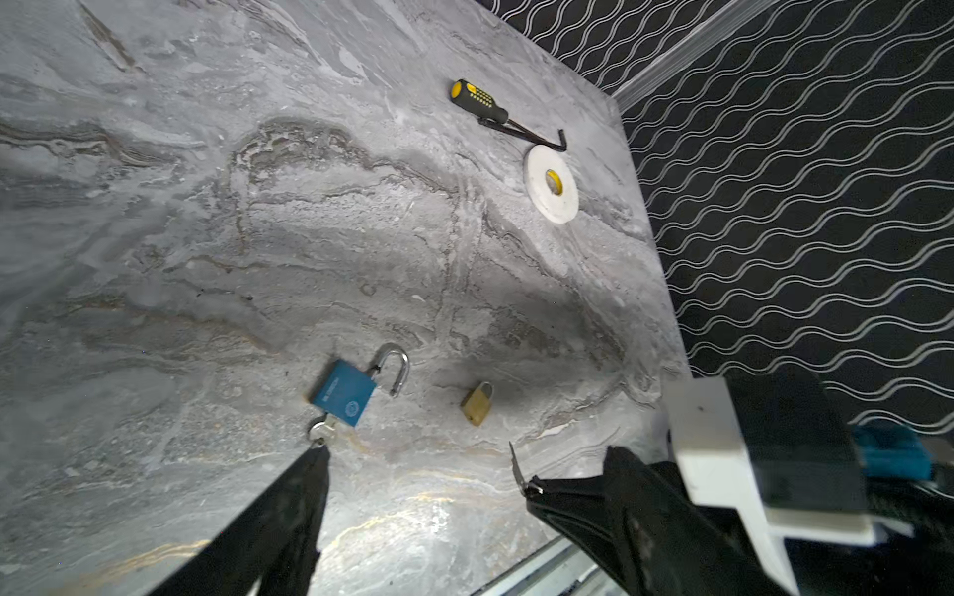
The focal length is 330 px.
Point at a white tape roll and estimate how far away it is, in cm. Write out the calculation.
Location: (551, 185)
Endpoints: (532, 147), (568, 220)
Span in the image = sqrt((568 - 532)^2 + (220 - 147)^2) = 81 px
Physical span ≈ 11.8 cm
Depth = focal length * physical span / span in the image = 330 * 11.8 / 81 = 48.1 cm
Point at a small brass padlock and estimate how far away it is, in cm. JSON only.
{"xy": [475, 404], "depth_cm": 32.4}
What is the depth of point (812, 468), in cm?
9.4
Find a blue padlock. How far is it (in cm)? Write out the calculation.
Location: (343, 396)
Endpoints: (340, 419), (389, 343)
Span in the image = sqrt((389 - 340)^2 + (419 - 343)^2) = 90 px
Physical span ≈ 7.0 cm
Depth = focal length * physical span / span in the image = 330 * 7.0 / 90 = 25.7 cm
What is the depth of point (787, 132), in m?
0.588
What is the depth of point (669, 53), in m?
0.736
